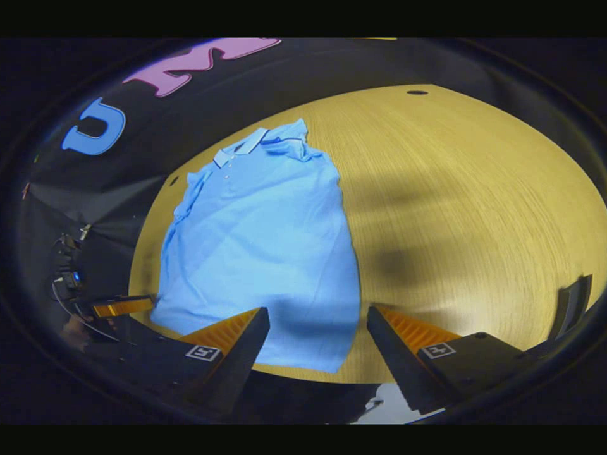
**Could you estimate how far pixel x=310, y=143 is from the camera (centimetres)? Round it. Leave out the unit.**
31

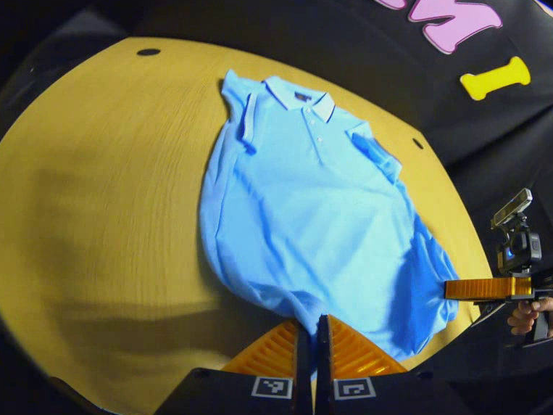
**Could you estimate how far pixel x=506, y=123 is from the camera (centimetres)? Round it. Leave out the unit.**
58

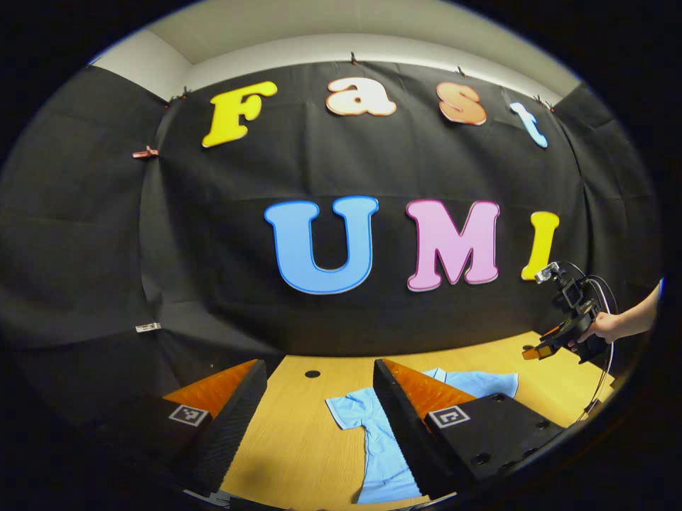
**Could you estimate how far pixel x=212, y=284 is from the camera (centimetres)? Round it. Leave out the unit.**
68

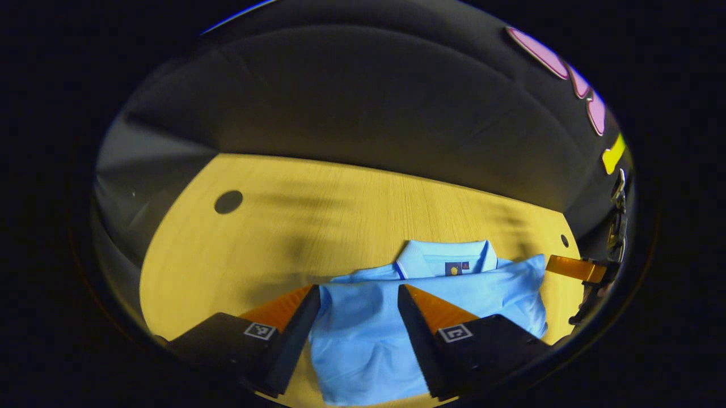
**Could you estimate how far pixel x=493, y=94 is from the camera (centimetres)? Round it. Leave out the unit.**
13

